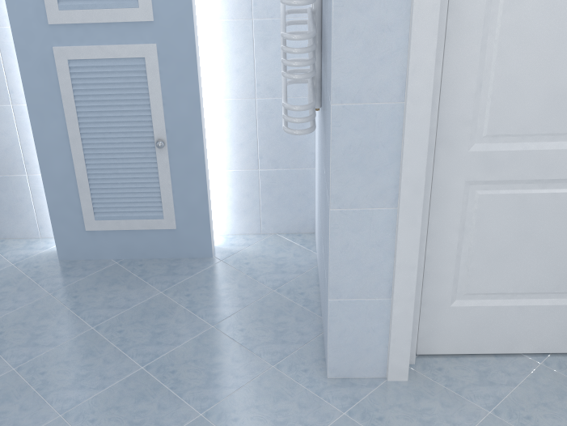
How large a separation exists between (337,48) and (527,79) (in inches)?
23.1

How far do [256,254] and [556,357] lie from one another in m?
1.30

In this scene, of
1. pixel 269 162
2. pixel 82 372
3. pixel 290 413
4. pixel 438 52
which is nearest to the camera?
pixel 438 52

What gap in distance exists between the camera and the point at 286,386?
246cm

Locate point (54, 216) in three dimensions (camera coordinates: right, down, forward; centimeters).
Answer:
(-100, 2, 310)

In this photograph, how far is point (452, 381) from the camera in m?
2.47

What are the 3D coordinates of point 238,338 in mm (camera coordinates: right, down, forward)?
(-171, 472, 2696)

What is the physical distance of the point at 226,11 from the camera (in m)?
2.88

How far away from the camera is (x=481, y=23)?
6.64ft

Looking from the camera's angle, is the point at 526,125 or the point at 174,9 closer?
the point at 526,125

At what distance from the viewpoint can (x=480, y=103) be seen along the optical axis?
214 cm

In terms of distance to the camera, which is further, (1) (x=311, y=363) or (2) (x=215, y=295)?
(2) (x=215, y=295)

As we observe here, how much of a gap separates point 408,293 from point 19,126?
1865mm

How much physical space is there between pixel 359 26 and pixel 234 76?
117 centimetres

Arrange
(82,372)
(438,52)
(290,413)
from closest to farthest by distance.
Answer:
(438,52) → (290,413) → (82,372)

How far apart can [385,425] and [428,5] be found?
1.29m

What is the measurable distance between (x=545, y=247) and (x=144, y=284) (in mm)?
1595

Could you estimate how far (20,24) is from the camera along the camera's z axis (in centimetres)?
270

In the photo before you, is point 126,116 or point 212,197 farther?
point 212,197

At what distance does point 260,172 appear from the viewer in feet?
10.6

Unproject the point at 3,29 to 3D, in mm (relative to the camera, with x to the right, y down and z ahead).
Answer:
(-1143, -748, 2903)

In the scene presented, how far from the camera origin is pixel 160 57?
2761 millimetres

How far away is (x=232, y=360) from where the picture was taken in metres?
2.58
